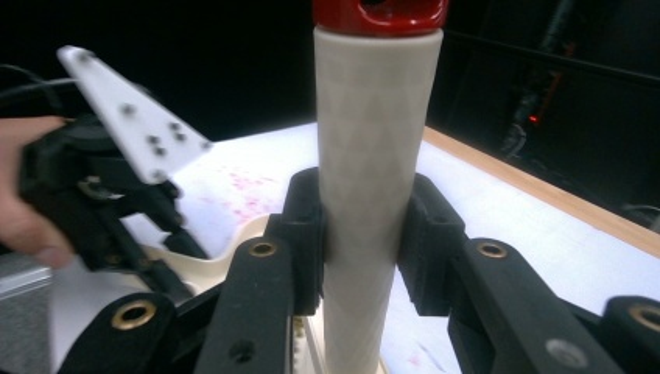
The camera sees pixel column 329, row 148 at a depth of 7.7 centimetres.
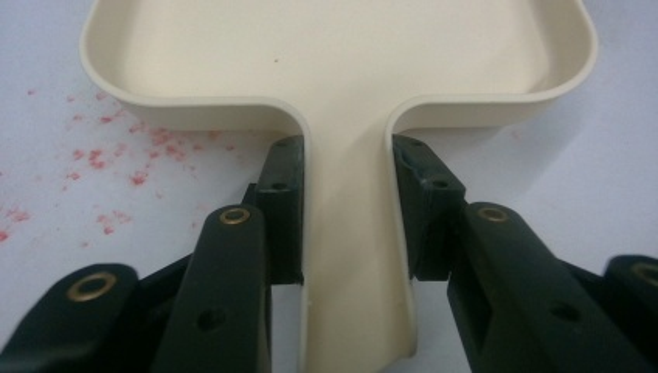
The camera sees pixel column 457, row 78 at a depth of 11.5 centimetres.
